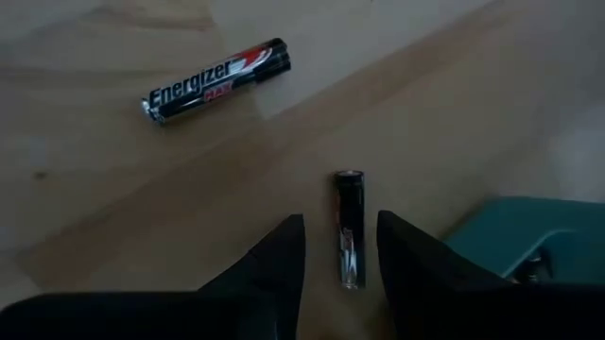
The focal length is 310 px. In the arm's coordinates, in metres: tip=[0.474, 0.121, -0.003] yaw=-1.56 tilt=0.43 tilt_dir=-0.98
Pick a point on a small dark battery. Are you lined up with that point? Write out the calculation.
Small dark battery: at (349, 204)
Going straight down, the gripper lands at: (335, 223)
Error right in the image: about 0.004 m
Error up in the image: about 0.007 m
Image right, in the arm's axes = (cos(yaw), sin(yaw)) = (cos(-1.56), sin(-1.56)) = (0.011, -1.000)
Image up, in the arm's axes = (-sin(yaw), cos(yaw)) = (1.000, 0.011)
Move = error right * image right + error up * image up = 0.004 * (0.011, -1.000) + 0.007 * (1.000, 0.011) = (0.007, -0.004) m
New position = tip + move = (0.474, 0.121) + (0.007, -0.004) = (0.481, 0.117) m
Distance to move = sqrt(0.007^2 + (-0.004)^2) = 0.008 m
Lined up (within 0.02 m)? 0.008 < 0.02, so yes
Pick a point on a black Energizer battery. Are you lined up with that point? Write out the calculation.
Black Energizer battery: at (216, 80)
Going straight down, the gripper lands at: (335, 223)
Error right in the image: about -0.040 m
Error up in the image: about 0.045 m
Image right, in the arm's axes = (cos(yaw), sin(yaw)) = (cos(-1.56), sin(-1.56)) = (0.011, -1.000)
Image up, in the arm's axes = (-sin(yaw), cos(yaw)) = (1.000, 0.011)
Move = error right * image right + error up * image up = -0.040 * (0.011, -1.000) + 0.045 * (1.000, 0.011) = (0.045, 0.040) m
New position = tip + move = (0.474, 0.121) + (0.045, 0.040) = (0.519, 0.161) m
Distance to move = sqrt(0.045^2 + 0.040^2) = 0.060 m
Lined up (within 0.02 m)? 0.060 >= 0.02, so no
